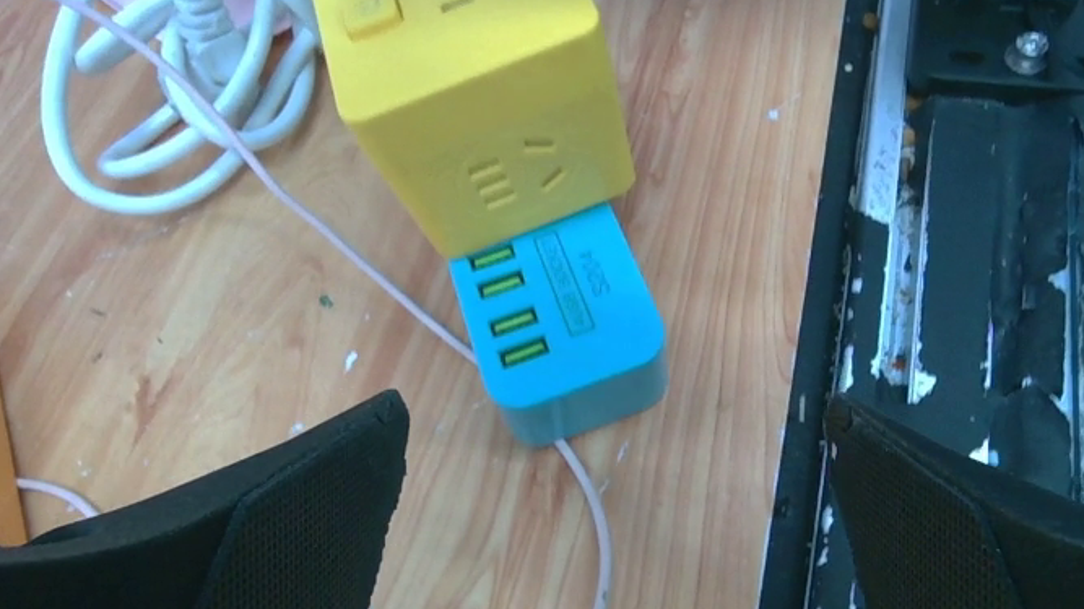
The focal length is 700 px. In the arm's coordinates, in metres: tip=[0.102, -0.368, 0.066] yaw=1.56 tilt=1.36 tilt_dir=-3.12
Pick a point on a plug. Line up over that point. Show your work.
Plug: pixel (559, 310)
Going straight down, the gripper lands at: (645, 473)
Offset right in the picture ≈ -0.018 m
Offset up in the picture ≈ 0.035 m
Picture right, in the arm's axes = (cos(yaw), sin(yaw)) = (cos(1.56), sin(1.56)) = (0.011, 1.000)
Picture up, in the arm's axes = (-sin(yaw), cos(yaw)) = (-1.000, 0.011)
Move = offset right × picture right + offset up × picture up = -0.018 × (0.011, 1.000) + 0.035 × (-1.000, 0.011) = (-0.035, -0.018) m
New position = tip + move = (0.102, -0.368) + (-0.035, -0.018) = (0.067, -0.386) m
Length of the move = √((-0.035)² + (-0.018)²) = 0.039 m
Already lined up (within 0.02 m)? 0.039 ≥ 0.02, so no
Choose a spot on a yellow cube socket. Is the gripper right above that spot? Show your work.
Yellow cube socket: pixel (459, 17)
Going straight down, the gripper lands at: (645, 473)
Offset right in the picture ≈ -0.029 m
Offset up in the picture ≈ 0.075 m
Picture right, in the arm's axes = (cos(yaw), sin(yaw)) = (cos(1.56), sin(1.56)) = (0.011, 1.000)
Picture up, in the arm's axes = (-sin(yaw), cos(yaw)) = (-1.000, 0.011)
Move = offset right × picture right + offset up × picture up = -0.029 × (0.011, 1.000) + 0.075 × (-1.000, 0.011) = (-0.075, -0.028) m
New position = tip + move = (0.102, -0.368) + (-0.075, -0.028) = (0.027, -0.396) m
Length of the move = √((-0.075)² + (-0.028)²) = 0.080 m
Lined up (within 0.02 m)? 0.080 ≥ 0.02, so no
